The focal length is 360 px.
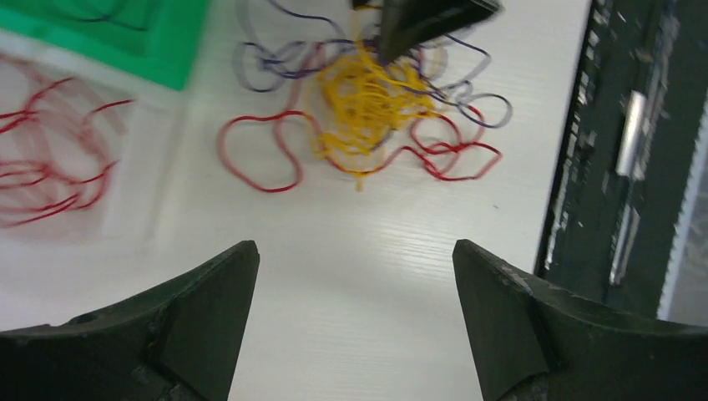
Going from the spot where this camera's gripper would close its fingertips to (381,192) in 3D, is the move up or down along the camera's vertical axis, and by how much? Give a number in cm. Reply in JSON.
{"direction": "up", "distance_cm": 2.6}

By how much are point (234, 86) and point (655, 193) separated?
1.209ft

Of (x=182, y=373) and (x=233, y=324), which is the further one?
(x=233, y=324)

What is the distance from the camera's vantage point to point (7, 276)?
27.6 centimetres

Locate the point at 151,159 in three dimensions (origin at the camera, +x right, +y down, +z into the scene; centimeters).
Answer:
(-14.2, -2.8, 24.4)

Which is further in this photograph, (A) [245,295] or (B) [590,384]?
(A) [245,295]

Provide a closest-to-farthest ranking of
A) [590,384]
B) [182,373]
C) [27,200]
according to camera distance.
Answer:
[590,384] → [182,373] → [27,200]

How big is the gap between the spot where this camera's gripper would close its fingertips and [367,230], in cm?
15.0

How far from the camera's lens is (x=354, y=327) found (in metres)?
0.307

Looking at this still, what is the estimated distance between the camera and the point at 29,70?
259 mm

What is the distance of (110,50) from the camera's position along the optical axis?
205 millimetres

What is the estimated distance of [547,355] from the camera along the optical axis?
0.075m

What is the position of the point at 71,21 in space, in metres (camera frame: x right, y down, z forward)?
(-0.206, -0.129, 0.255)

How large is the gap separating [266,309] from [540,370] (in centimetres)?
25.4

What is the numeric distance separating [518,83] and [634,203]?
0.491ft

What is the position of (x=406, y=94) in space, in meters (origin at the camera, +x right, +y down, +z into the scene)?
(0.037, -0.085, 0.287)

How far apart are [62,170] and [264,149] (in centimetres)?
15.1

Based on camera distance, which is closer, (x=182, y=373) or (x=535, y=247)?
(x=182, y=373)

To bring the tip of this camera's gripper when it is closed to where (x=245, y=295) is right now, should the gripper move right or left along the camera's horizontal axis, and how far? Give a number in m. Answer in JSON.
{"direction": "left", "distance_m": 0.040}

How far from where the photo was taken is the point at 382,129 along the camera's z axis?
0.288 meters

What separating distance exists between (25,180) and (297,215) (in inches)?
8.02

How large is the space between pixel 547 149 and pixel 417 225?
12.8cm

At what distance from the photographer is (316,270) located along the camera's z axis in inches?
11.75

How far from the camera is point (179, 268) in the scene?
288 millimetres

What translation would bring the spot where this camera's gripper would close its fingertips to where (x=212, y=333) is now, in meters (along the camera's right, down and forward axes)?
(-0.040, 0.019, -0.048)

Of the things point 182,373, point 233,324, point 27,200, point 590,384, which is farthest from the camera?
point 27,200

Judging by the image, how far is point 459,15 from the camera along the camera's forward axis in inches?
7.57
